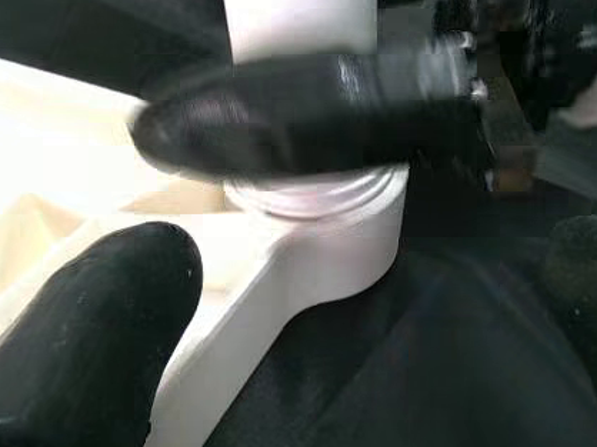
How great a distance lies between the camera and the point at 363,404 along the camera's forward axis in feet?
0.552

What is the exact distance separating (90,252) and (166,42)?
23.3 centimetres

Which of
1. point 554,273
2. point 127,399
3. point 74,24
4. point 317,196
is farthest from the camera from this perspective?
point 74,24

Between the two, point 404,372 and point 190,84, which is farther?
point 404,372

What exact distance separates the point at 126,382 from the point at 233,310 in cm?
7.8

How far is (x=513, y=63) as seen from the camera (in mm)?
124

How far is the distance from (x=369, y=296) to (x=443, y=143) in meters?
0.089

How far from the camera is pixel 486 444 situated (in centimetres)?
15.4

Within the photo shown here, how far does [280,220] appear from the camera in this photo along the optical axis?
0.551 feet

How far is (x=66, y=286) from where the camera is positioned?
7.3 centimetres

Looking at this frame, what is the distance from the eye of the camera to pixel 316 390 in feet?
0.569

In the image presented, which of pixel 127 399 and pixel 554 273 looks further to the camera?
pixel 554 273

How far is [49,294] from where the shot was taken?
0.238ft

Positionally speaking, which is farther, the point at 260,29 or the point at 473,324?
the point at 473,324

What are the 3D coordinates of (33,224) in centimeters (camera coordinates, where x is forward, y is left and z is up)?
(19.2, 8.5, 0.0)

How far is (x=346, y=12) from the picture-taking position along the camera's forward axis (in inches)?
5.06

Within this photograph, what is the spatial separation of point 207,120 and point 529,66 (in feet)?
0.225

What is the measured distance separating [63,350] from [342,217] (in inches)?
4.35

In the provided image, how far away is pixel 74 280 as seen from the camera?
74 mm

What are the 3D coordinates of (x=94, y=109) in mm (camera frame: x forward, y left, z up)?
(203, 69, 39)

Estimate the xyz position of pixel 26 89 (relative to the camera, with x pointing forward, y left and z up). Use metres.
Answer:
(0.213, 0.097, 0.048)

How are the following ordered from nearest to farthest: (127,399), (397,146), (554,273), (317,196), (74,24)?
(127,399)
(554,273)
(397,146)
(317,196)
(74,24)
